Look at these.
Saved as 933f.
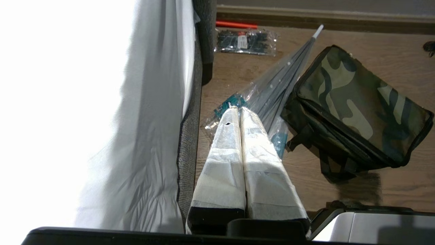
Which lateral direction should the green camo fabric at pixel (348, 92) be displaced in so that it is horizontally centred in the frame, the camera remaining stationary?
left
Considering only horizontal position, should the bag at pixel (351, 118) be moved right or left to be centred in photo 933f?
left
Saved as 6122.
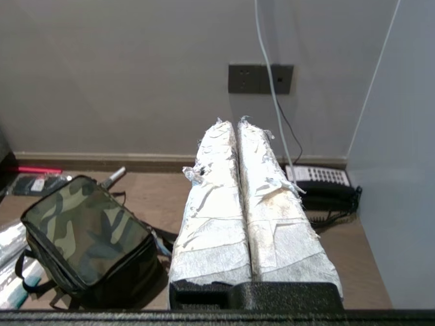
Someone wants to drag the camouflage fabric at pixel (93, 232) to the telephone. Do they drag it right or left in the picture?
right
